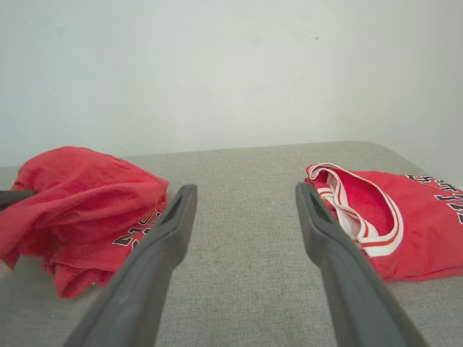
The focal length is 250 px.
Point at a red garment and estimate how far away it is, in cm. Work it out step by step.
Location: (80, 224)
Endpoints: (47, 271), (88, 149)
Size in pixels = √((88 - 47)² + (271 - 149)²) = 129 px
Physical size ≈ 12.2 cm
Distance from the camera = focal length × physical size / size in pixels = 250 × 12.2 / 129 = 23.6 cm
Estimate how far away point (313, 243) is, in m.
0.087
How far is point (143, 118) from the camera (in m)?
0.609
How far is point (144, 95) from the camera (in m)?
0.584
